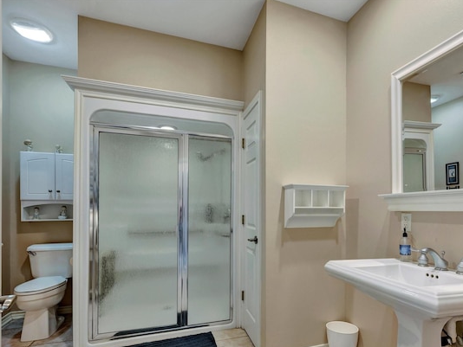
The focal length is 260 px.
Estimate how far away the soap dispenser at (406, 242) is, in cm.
157.9
